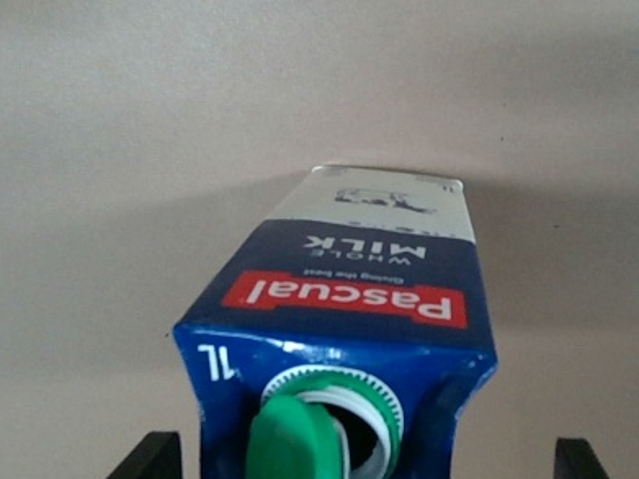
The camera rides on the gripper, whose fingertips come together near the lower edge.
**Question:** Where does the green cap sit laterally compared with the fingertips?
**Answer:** left: 1.1 cm

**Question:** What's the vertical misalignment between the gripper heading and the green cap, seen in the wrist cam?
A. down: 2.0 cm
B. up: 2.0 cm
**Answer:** B

